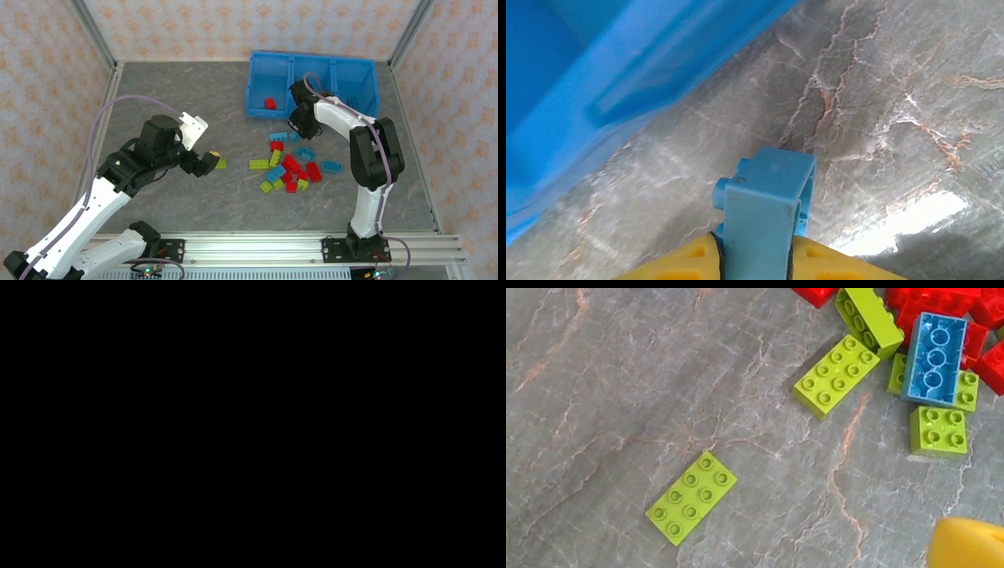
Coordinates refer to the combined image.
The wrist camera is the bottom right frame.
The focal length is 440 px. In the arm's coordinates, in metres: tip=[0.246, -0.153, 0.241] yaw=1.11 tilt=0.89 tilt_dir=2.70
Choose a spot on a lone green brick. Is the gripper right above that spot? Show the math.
Lone green brick: at (693, 496)
Spot straight below the gripper: (721, 566)
Gap right in the image: about -0.019 m
Gap up in the image: about 0.047 m
Image right, in the arm's axes = (cos(yaw), sin(yaw)) = (cos(1.11), sin(1.11)) = (0.445, 0.896)
Image up, in the arm's axes = (-sin(yaw), cos(yaw)) = (-0.896, 0.445)
Move = gap right * image right + gap up * image up = -0.019 * (0.445, 0.896) + 0.047 * (-0.896, 0.445) = (-0.051, 0.004) m
Target = tip + move = (0.246, -0.153) + (-0.051, 0.004) = (0.195, -0.149) m
Distance to move = sqrt((-0.051)^2 + 0.004^2) = 0.051 m
Lined up (within 0.02 m)? 0.051 >= 0.02, so no
